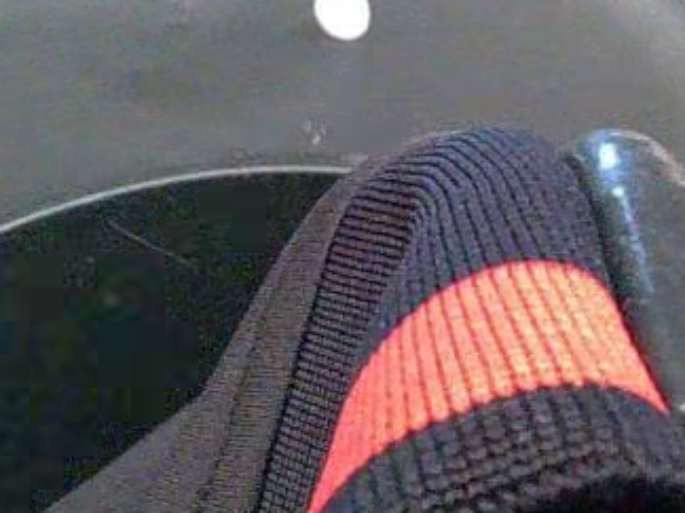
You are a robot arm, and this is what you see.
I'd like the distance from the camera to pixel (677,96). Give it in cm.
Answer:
30.3 cm
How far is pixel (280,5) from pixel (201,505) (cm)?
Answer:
26.5 cm
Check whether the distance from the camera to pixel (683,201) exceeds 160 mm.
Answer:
No
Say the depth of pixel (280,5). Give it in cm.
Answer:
32.4 cm
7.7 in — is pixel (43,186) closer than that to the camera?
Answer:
No
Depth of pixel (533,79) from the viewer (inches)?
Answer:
12.3 in
